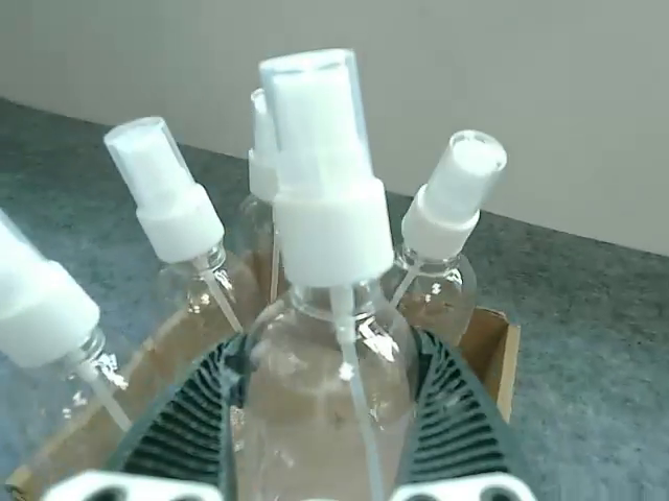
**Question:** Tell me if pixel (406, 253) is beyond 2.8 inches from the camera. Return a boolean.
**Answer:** True

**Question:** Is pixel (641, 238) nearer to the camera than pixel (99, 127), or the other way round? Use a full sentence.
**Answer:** Pixel (99, 127) and pixel (641, 238) differ in depth, and the closer of them is pixel (641, 238).

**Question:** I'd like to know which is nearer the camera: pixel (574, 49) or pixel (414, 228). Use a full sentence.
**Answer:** When pixel (574, 49) and pixel (414, 228) are compared by distance to the camera, the closer is pixel (414, 228).

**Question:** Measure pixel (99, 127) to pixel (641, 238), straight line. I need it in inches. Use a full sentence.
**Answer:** From pixel (99, 127) to pixel (641, 238) it is 19.9 inches.

